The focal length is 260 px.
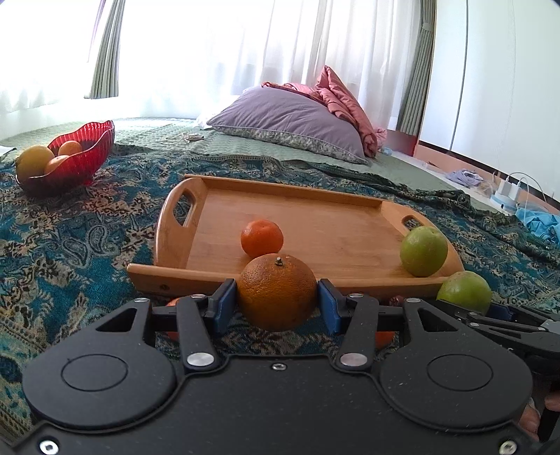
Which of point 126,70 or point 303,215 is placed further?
point 126,70

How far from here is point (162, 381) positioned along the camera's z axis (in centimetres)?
4.8

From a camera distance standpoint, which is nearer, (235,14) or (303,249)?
(303,249)

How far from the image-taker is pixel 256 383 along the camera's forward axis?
0.173 feet

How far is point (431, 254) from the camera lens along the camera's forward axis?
0.248m

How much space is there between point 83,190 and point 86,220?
94 mm

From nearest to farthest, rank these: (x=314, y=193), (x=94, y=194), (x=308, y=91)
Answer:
1. (x=94, y=194)
2. (x=314, y=193)
3. (x=308, y=91)

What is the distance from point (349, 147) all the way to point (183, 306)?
3.199 ft

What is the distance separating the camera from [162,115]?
60.69 inches

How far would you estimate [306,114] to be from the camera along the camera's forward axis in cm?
101.8

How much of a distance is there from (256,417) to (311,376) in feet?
0.060

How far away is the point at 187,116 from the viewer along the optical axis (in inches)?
61.88

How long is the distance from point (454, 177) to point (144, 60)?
77.46 inches

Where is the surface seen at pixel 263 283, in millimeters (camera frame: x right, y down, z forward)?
(-8, 32, 131)

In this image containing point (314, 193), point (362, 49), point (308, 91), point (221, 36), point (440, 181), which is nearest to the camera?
point (314, 193)

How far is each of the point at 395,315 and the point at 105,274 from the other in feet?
0.725

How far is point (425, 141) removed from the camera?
1.564 m

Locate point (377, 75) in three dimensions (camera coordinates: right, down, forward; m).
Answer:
(0.714, -1.049, 1.579)

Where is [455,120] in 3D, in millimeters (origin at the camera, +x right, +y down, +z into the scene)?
(1076, -611, 1239)

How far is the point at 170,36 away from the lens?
1279 mm

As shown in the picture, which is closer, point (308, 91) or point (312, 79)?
point (308, 91)

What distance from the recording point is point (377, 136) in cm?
144.0

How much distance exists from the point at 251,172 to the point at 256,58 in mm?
1330
